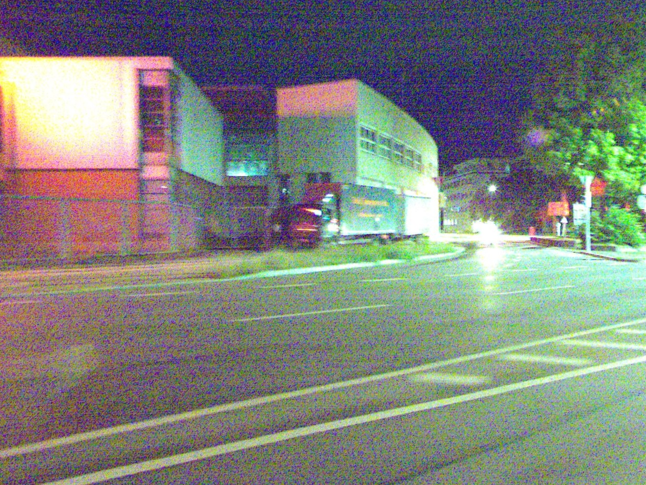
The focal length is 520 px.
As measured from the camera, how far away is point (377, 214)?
33354 millimetres

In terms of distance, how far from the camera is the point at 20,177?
1055 inches

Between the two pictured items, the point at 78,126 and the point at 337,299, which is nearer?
the point at 337,299

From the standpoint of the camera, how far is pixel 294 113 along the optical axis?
38.9m

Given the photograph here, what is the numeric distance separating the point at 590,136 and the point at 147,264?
26909mm

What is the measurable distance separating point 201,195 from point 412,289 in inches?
987

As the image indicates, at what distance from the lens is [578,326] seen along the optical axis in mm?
7328

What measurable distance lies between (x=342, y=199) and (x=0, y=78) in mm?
18379

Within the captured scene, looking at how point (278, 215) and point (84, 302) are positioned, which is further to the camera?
point (278, 215)

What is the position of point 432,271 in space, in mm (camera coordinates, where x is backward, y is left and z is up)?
(-15539, -3327, -836)

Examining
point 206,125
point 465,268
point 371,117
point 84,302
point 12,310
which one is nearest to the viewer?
point 12,310

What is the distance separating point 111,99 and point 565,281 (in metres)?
23.1

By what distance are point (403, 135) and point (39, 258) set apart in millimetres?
34884

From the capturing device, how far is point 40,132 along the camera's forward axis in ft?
87.6

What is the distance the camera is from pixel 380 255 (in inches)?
798

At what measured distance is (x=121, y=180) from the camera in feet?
88.2

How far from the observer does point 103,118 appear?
2666cm

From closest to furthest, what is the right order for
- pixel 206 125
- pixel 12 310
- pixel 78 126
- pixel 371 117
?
1. pixel 12 310
2. pixel 78 126
3. pixel 206 125
4. pixel 371 117

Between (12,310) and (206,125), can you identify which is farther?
(206,125)

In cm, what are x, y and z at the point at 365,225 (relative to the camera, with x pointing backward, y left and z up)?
(-3155, -260, 100)

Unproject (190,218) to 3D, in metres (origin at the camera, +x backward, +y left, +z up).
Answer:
(-27.26, 6.86, 1.20)

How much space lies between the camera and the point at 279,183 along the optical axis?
154 ft

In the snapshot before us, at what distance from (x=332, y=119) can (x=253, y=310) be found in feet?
100
